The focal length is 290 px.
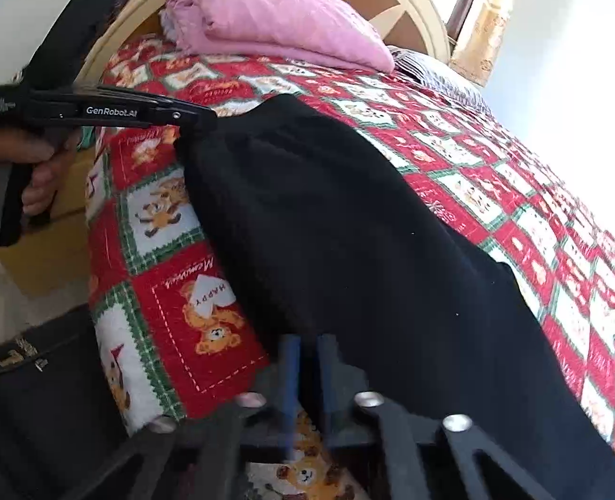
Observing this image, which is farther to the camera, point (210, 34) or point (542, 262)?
point (210, 34)

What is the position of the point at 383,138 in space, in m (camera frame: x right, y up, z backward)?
(0.092, 0.136, -0.327)

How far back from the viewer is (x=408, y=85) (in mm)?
735

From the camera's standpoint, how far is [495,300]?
0.15m

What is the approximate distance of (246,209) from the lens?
16.6cm

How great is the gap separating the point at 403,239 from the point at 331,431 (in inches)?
4.78

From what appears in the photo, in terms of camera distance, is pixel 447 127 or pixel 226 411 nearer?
pixel 226 411

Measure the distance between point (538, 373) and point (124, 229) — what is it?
0.29 meters

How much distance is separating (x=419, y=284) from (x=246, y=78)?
0.38 m

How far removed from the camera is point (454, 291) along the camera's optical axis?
141mm

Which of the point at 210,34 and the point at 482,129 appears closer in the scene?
the point at 210,34

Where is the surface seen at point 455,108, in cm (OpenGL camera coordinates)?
(47.9, 46.3, -77.9)

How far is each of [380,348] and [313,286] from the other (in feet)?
0.14

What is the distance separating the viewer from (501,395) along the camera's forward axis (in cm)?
11.2

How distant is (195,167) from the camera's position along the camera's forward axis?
0.642ft

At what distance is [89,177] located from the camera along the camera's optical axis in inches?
8.94

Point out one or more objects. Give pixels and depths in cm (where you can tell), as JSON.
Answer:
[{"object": "dark bag", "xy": [16, 366]}, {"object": "pants", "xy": [348, 224], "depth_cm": 16.7}]

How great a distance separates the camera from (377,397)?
0.234 ft
